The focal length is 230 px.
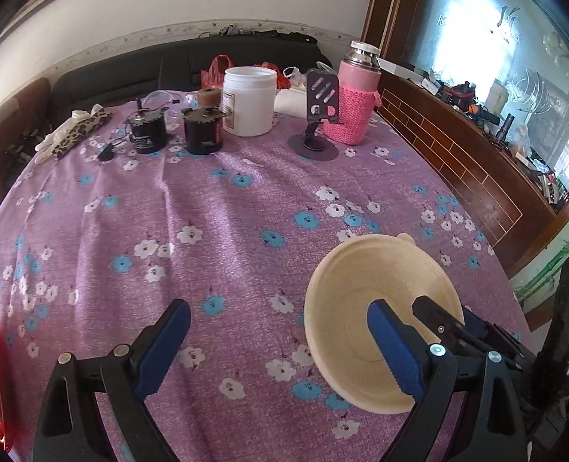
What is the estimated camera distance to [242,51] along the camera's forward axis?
3.297ft

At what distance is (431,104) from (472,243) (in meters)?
0.84

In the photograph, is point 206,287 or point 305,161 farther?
point 305,161

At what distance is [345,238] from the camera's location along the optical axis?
0.24m

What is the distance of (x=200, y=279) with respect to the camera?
191 mm

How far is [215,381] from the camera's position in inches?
5.47

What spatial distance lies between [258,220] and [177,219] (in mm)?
87

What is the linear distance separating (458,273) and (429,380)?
0.26m

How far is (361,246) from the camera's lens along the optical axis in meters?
0.18

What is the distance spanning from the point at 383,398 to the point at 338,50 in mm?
1901

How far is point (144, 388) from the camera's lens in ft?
0.18

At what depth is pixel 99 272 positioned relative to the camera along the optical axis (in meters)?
0.17

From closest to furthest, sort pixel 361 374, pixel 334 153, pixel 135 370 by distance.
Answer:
pixel 135 370 → pixel 361 374 → pixel 334 153

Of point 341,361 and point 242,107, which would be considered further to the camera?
point 242,107

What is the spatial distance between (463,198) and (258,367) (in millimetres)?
972

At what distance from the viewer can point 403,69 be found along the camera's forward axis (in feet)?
2.82

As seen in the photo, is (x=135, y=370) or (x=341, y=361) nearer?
(x=135, y=370)

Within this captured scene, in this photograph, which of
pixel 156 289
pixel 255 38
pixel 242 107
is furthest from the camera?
pixel 255 38

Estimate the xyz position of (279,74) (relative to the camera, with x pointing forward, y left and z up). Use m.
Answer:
(0.922, 0.018, 0.753)

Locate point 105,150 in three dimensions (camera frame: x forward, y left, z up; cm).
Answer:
(27.1, 28.8, 13.2)

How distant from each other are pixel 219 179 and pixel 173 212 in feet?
0.23

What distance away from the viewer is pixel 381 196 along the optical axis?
0.30 metres

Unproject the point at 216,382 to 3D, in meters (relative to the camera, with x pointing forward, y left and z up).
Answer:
(0.139, 0.050, -0.112)
